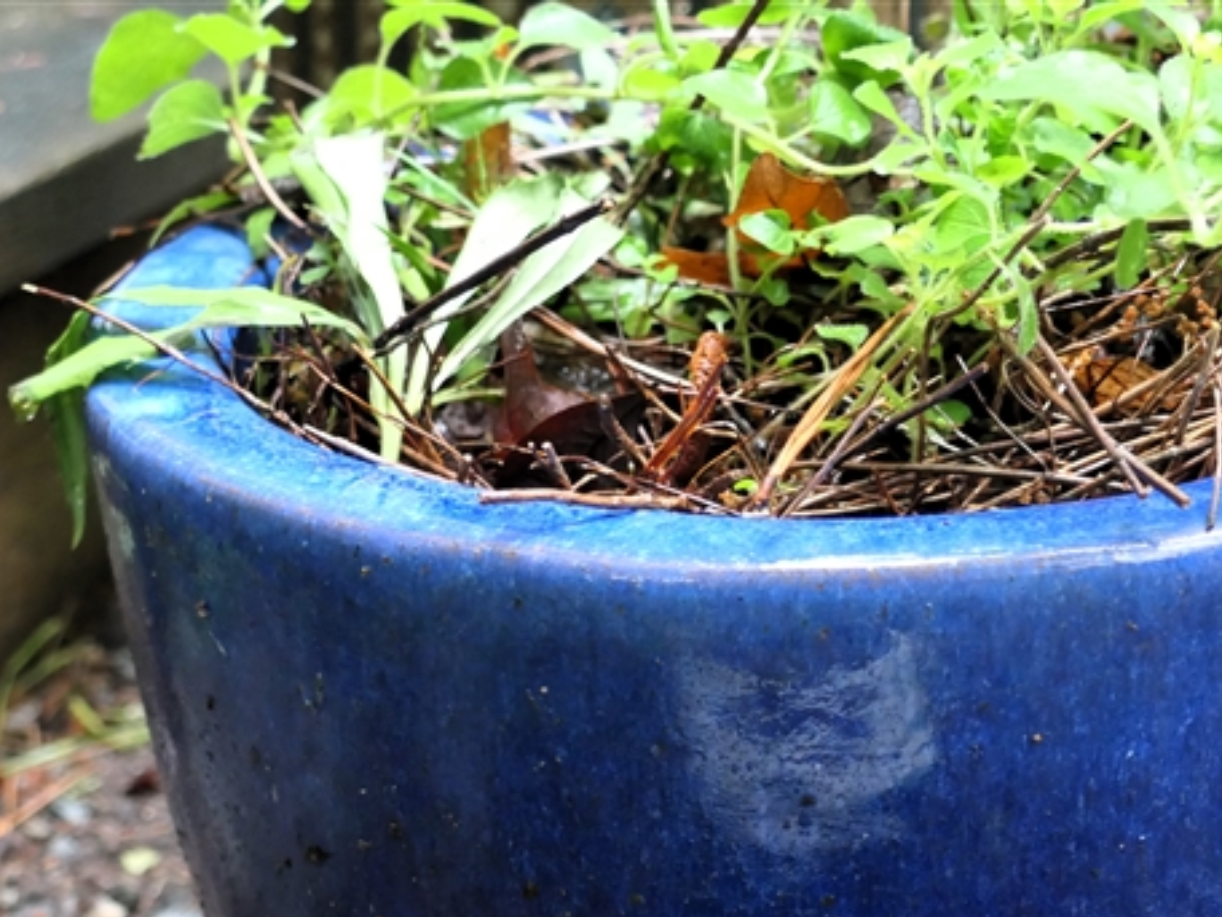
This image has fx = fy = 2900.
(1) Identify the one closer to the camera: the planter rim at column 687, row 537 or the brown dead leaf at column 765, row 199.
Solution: It looks like the planter rim is nearer.
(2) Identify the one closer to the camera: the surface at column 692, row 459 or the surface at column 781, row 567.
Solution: It looks like the surface at column 781, row 567 is nearer.
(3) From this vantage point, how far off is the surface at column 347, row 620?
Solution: Maybe 70.2 centimetres.
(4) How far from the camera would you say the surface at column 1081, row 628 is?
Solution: It's about 67.6 centimetres away.
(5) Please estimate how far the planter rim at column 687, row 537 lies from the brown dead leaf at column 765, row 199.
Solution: Approximately 18.9 centimetres.
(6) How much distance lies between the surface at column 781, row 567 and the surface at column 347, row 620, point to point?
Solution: My estimate is 11.1 centimetres.
